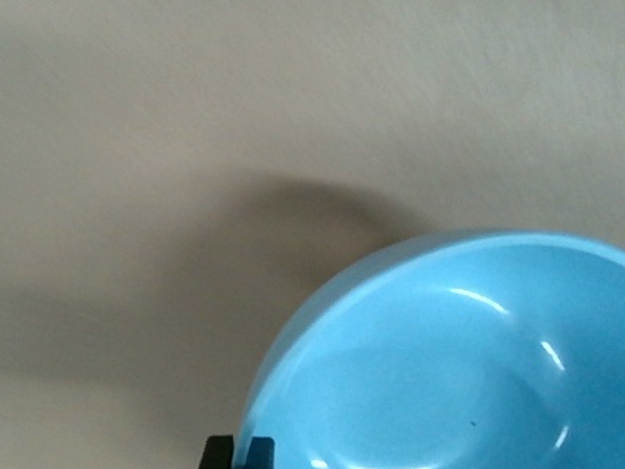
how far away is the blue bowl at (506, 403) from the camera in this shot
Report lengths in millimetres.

Looks like 184 millimetres.

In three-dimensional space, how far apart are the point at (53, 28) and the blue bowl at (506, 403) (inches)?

My estimate is 7.3 inches.

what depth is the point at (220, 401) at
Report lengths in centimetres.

That's 22.2 centimetres.

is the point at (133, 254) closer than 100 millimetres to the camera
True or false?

False

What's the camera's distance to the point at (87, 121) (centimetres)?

I'd say 18.5 centimetres.

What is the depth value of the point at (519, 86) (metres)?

Somewhere near 0.205 metres.

